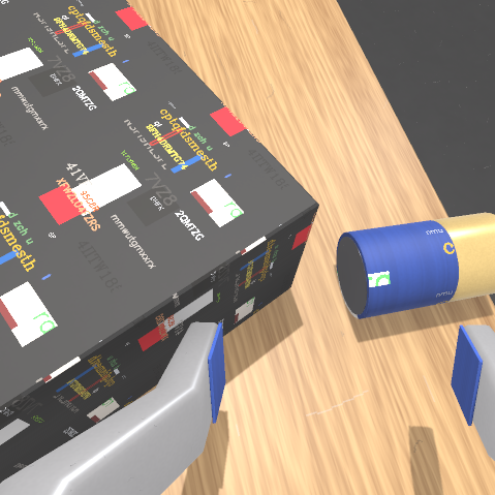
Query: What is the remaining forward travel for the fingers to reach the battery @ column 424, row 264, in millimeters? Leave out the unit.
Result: 45
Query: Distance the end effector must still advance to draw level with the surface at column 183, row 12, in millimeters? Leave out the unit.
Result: 177
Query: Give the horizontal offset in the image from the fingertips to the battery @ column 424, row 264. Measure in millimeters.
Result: right: 33
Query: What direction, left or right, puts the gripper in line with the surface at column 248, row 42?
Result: left
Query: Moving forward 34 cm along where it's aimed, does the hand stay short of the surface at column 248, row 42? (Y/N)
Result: N
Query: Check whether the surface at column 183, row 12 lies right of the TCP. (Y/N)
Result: N
